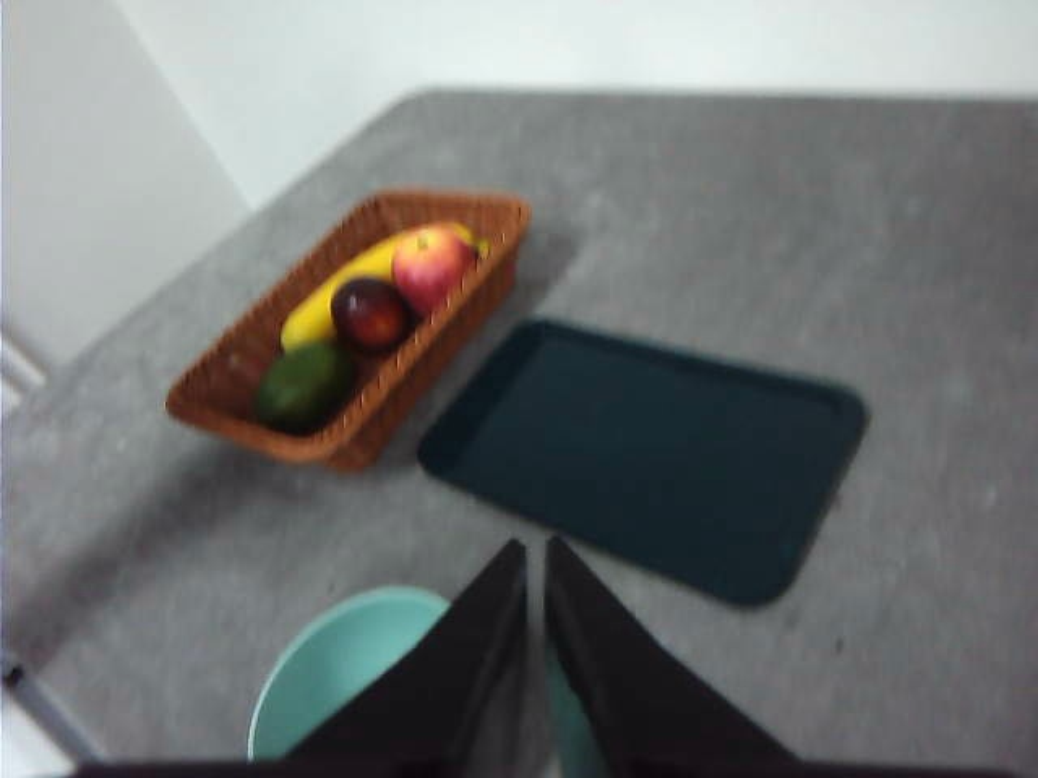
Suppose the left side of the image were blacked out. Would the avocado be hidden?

yes

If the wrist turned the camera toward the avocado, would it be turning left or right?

left

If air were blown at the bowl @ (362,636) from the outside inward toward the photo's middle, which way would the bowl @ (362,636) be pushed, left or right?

right

